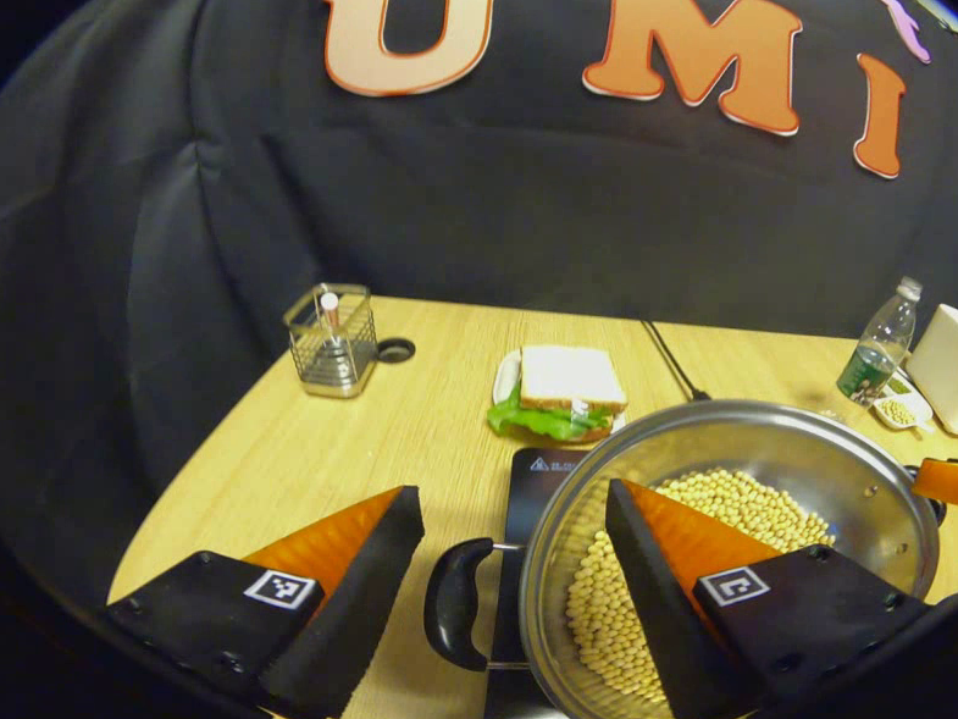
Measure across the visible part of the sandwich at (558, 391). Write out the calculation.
True size ~ 10.8 cm
Edge pixels: (515, 385), (626, 402)
Apparent size = sqrt((626 - 515)**2 + (402 - 385)**2) = 112 px
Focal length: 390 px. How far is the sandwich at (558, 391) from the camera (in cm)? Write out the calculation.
Depth = focal length * true size / apparent size = 390 * 10.8 / 112 = 37.6 cm
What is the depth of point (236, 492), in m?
0.242
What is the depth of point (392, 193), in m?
0.573
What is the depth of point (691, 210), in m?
0.521
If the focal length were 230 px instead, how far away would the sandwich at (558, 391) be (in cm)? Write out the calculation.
Depth = focal length * true size / apparent size = 230 * 10.8 / 112 = 22.2 cm
